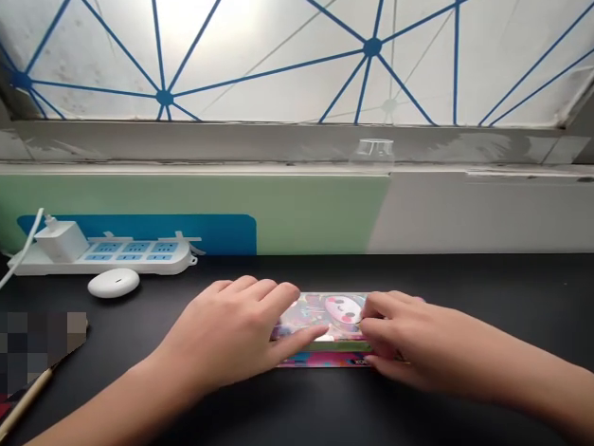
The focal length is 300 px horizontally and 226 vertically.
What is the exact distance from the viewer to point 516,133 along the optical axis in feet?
1.641

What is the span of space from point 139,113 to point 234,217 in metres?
0.223

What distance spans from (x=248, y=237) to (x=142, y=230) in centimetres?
16.5

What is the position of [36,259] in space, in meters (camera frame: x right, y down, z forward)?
(-0.347, 0.064, 0.364)

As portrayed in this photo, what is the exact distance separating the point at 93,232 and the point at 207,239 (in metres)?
0.171

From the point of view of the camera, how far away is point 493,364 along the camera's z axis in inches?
7.53

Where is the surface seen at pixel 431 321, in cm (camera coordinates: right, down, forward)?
(10.2, 10.1, 22.9)

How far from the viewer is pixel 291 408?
26.2 cm

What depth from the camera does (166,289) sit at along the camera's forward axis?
38.5cm

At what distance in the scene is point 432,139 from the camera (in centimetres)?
48.5

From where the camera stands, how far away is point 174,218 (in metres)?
0.443

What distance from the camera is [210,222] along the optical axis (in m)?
0.452

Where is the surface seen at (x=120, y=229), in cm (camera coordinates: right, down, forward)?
(-27.2, 1.3, 43.7)

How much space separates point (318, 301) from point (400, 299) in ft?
0.313

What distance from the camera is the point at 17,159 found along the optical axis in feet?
1.348

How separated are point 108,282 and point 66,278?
0.100 m

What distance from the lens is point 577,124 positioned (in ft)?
1.628
